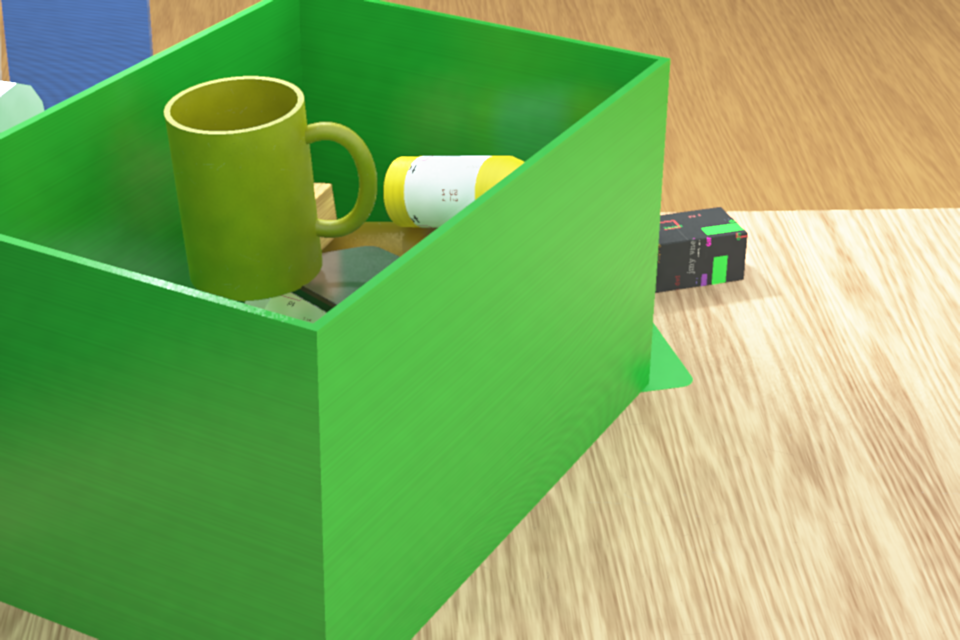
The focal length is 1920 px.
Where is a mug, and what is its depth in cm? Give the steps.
Location: (255, 186)
Opposite edges: (259, 77), (293, 290)
Size in the image = sqrt((293 - 259)^2 + (290 - 77)^2) = 216 px
Actual size: about 12.3 cm
Depth = focal length * actual size / size in the image = 1920 * 12.3 / 216 = 109.3 cm
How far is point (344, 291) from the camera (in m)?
1.072
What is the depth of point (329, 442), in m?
0.861
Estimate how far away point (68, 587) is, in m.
0.983
